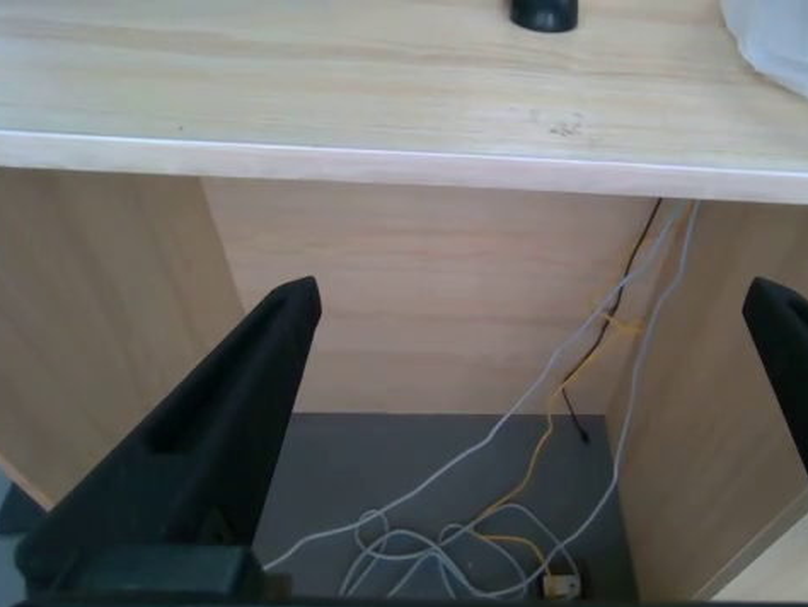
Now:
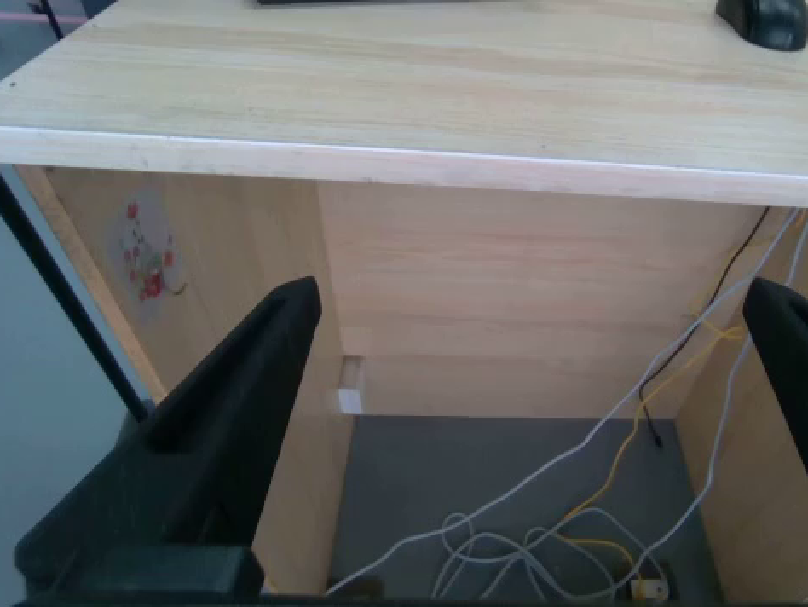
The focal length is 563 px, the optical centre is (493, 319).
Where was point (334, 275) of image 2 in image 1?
[234, 272]
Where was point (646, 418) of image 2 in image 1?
[569, 413]
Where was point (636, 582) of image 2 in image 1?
[547, 578]
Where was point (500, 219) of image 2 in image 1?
[390, 212]
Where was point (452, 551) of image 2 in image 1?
[364, 548]
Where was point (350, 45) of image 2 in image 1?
[59, 27]
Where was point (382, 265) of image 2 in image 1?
[280, 260]
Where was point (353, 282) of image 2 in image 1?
[254, 277]
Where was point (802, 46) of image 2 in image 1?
[571, 27]
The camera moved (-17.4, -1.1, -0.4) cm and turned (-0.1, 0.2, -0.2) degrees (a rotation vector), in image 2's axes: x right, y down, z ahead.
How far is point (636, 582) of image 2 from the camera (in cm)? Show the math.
In image 1: (547, 578)
Lens distortion: small
Without the rotation = (547, 578) rotated by (0.1, -0.2, 0.2) degrees = (544, 577)
Shift in x = 544 - 636 = -92 px
Pixels from centre = 544 - 493 = 51 px
Depth = (focal length * move right - pixels from centre * move ahead) / shift = (563 * (-17.4) - 51 * (-0.4)) / (-92) = (-9796.2 - (-20.4)) / (-92) = -9775.8 / (-92) = 106.3 cm
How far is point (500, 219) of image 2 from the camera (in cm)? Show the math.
In image 1: (390, 212)
Lens distortion: small
Without the rotation = (390, 212) rotated by (0.1, -0.2, 0.2) degrees = (388, 211)
Shift in x = 388 - 500 = -112 px
Pixels from centre = 388 - 493 = -105 px
Depth = (focal length * move right - pixels from centre * move ahead) / shift = (563 * (-17.4) - (-105) * (-0.4)) / (-112) = (-9796.2 - 42) / (-112) = -9838.2 / (-112) = 87.8 cm
